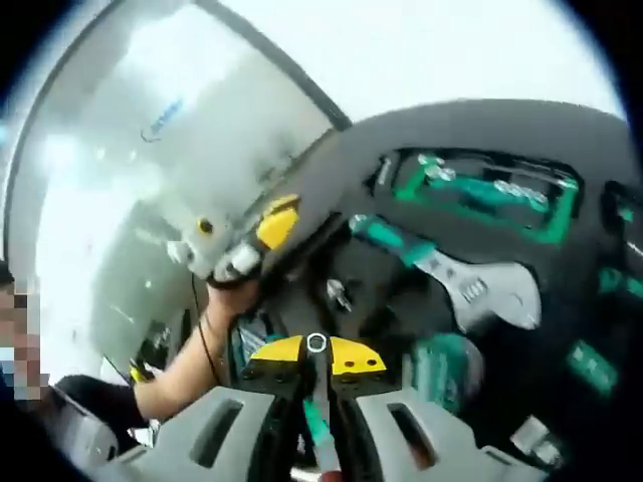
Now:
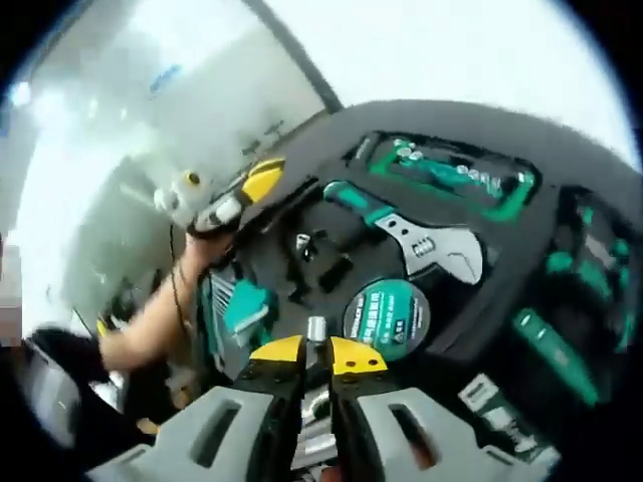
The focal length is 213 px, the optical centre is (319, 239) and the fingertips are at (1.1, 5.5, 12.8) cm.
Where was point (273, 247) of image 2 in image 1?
[303, 297]
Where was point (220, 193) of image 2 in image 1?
[236, 238]
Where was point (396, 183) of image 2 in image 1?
[429, 208]
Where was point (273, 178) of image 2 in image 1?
[288, 221]
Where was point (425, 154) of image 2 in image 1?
[456, 170]
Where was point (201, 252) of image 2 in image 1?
[225, 303]
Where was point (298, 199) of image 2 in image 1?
[323, 238]
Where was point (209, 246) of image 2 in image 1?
[233, 296]
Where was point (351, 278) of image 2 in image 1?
[395, 331]
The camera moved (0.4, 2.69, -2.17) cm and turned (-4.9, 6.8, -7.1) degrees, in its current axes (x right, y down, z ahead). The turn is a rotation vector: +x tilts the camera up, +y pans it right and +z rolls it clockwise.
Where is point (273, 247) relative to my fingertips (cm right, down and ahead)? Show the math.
Match in image 1: (303, 297)
Lens distortion: small
Corrected for the turn = (303, 297) rotated by (4.9, -6.8, 7.1) degrees = (272, 275)
Parallax in y = 275 − 247 = 28 px
Pixels from centre = 275 − 239 = 36 px
Depth = (focal length × move down − pixels from centre × move ahead) ÷ parallax = (213 × 2.69 − 36 × (-2.17)) ÷ 28 = (572.97 − (-78.12)) ÷ 28 = 651.09 ÷ 28 = 23.3 cm
Right of the camera = (x − centre x) × depth ÷ focal length = (273 − 319) × 23.3 ÷ 213 = -5.0 cm
Down from the camera = (y − centre y) × depth ÷ focal length = (247 − 239) × 23.3 ÷ 213 = 0.9 cm
Offset = (right, down, depth) − fingertips = (-5.0, 0.9, 23.3) − (1.1, 5.5, 12.8) = (-6.1, -4.6, 10.5) cm
Between the fingers? no
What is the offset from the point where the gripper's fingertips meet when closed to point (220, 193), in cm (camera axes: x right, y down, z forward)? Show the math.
Match in image 1: (236, 238)
Lens distortion: too large to triangulate
Depth ≈ 28.3 cm
Right of the camera ≈ -14.5 cm
Down from the camera ≈ -6.9 cm
Offset = (right, down, depth) − fingertips = (-14.5, -6.9, 28.3) − (1.1, 5.5, 12.8) = (-15.6, -12.4, 15.5) cm
Between the fingers? no
